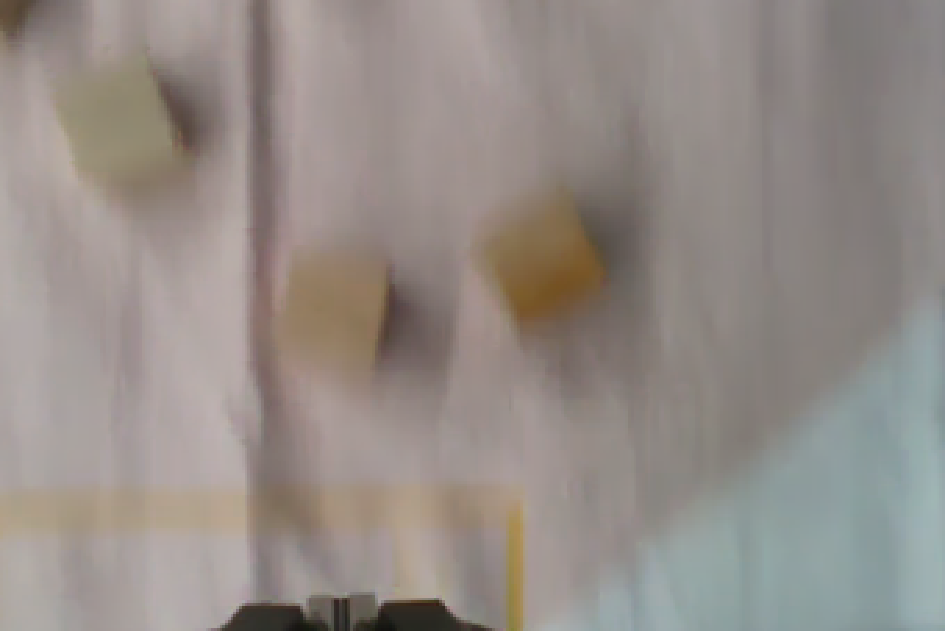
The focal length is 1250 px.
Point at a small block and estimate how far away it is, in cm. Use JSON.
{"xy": [118, 120], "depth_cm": 37.2}
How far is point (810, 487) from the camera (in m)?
0.396
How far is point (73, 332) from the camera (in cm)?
39.8
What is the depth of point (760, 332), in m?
0.397
